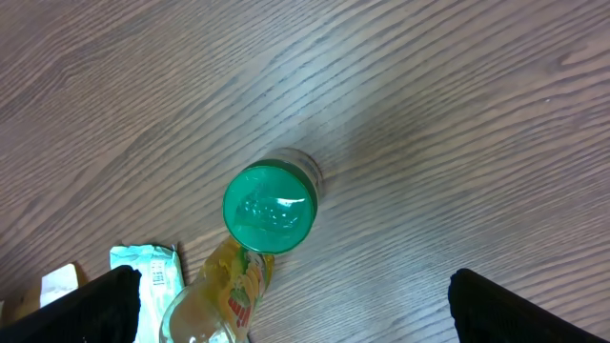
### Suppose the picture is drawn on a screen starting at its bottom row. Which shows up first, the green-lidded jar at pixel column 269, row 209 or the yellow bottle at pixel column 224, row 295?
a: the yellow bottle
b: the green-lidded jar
a

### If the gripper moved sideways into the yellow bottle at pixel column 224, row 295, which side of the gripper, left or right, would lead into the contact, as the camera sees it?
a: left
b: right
a

